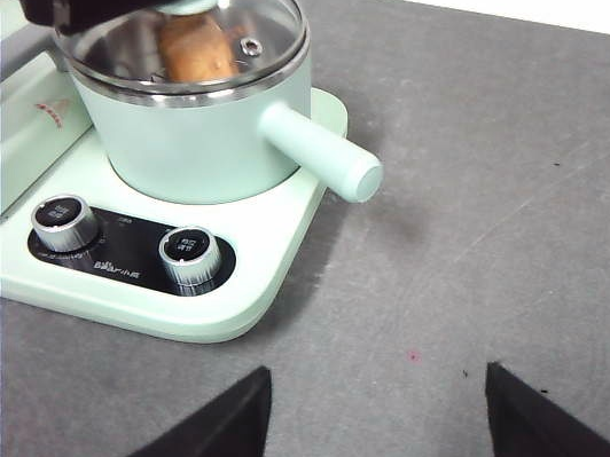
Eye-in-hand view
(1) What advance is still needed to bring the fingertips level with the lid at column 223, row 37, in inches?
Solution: 10.8 inches
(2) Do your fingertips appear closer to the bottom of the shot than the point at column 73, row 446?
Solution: No
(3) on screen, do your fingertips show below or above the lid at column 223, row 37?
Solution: Below
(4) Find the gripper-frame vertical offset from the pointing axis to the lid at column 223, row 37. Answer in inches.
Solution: Up: 3.3 inches
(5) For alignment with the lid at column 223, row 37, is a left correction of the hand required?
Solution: Yes
